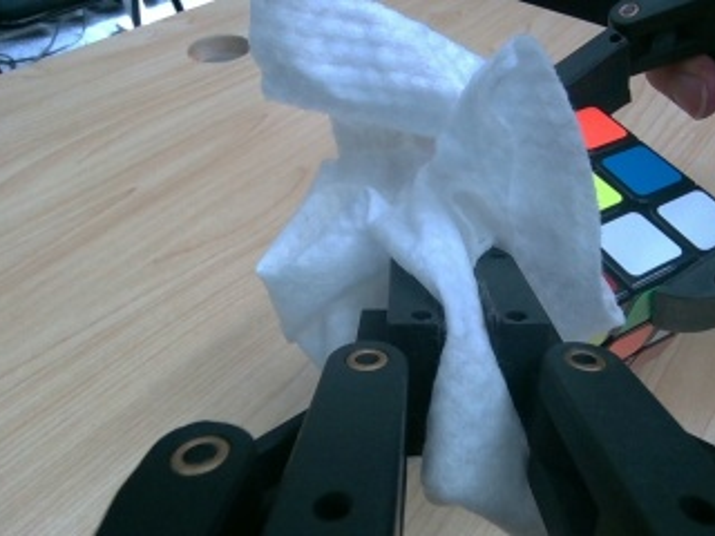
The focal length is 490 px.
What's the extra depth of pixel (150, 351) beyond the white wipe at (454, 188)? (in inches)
4.7 in
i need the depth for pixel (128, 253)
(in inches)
9.9 in
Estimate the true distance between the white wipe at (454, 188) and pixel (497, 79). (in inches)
0.8 in
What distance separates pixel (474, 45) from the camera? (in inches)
15.3 in
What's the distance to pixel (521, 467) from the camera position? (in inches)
2.8 in
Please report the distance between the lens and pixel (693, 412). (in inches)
7.0 in
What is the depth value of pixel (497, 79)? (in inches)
3.2 in
